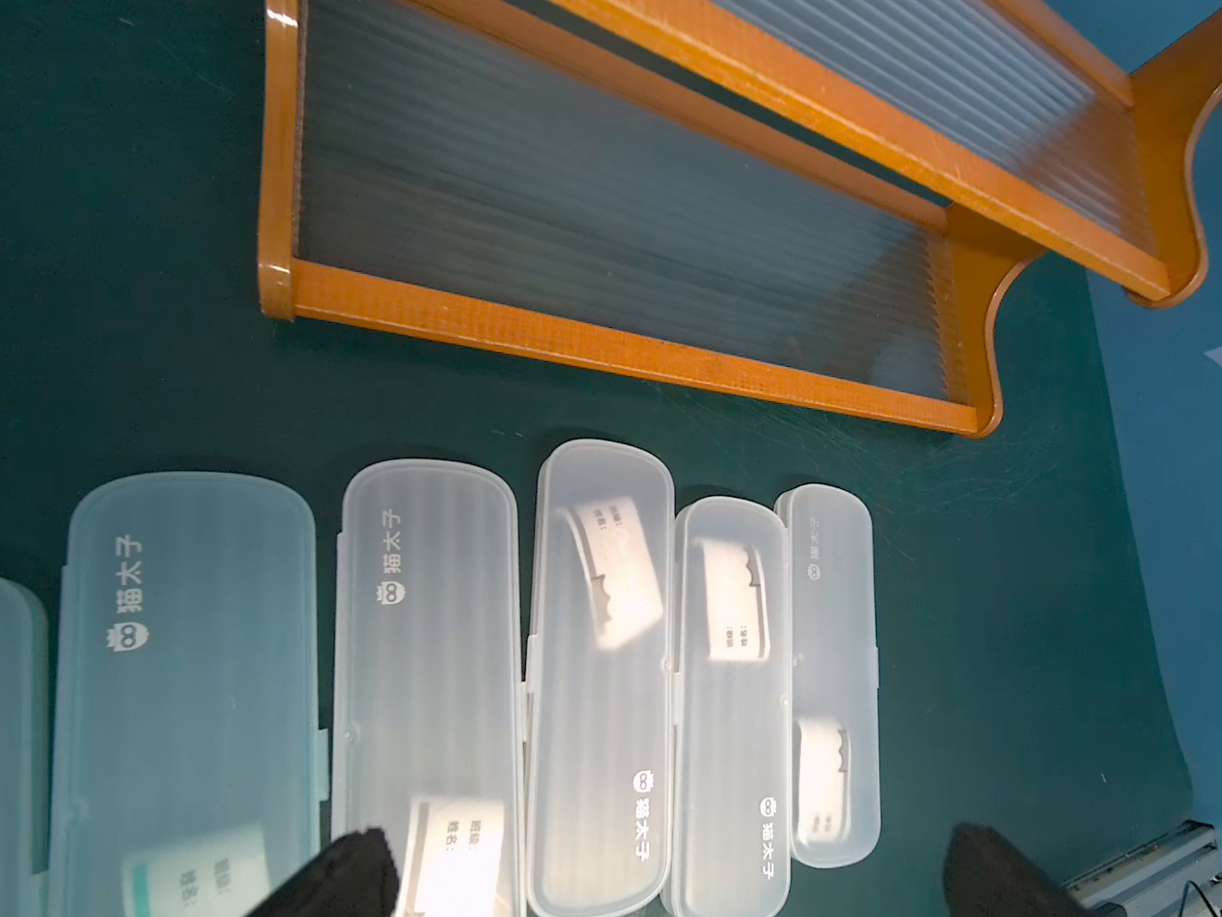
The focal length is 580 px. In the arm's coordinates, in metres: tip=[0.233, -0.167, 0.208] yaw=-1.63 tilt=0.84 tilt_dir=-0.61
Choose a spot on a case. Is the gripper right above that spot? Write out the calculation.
Case: at (426, 694)
Spot straight below the gripper: (461, 707)
Offset right in the image ≈ -0.014 m
Offset up in the image ≈ 0.006 m
Image right, in the arm's axes = (cos(yaw), sin(yaw)) = (cos(-1.63), sin(-1.63)) = (-0.059, -0.998)
Image up, in the arm's axes = (-sin(yaw), cos(yaw)) = (0.998, -0.059)
Move = offset right × image right + offset up × image up = -0.014 × (-0.059, -0.998) + 0.006 × (0.998, -0.059) = (0.007, 0.014) m
Target = tip + move = (0.233, -0.167) + (0.007, 0.014) = (0.240, -0.153) m
Distance to move = √(0.007² + 0.014²) = 0.016 m
Lined up (within 0.02 m)? 0.016 < 0.02, so yes
